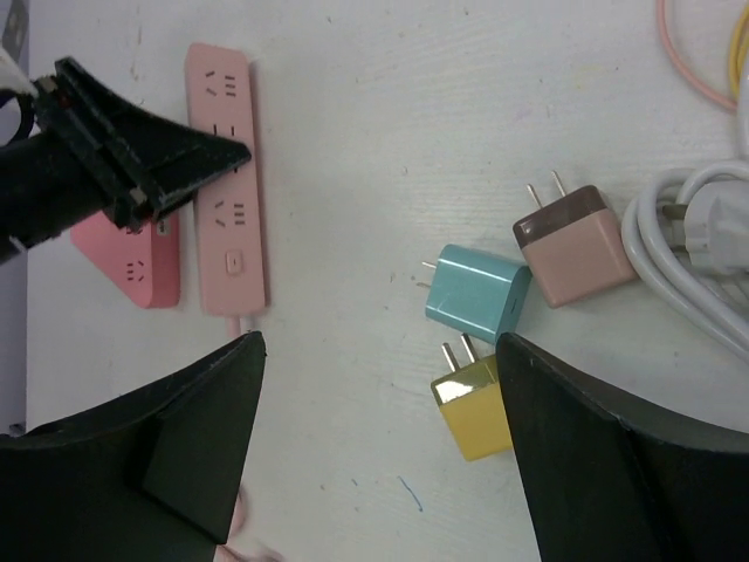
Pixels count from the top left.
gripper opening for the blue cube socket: 0.047 meters
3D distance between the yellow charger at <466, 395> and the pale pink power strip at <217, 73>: 0.294 meters
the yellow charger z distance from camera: 0.232 meters
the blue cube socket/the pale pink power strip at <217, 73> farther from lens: the pale pink power strip
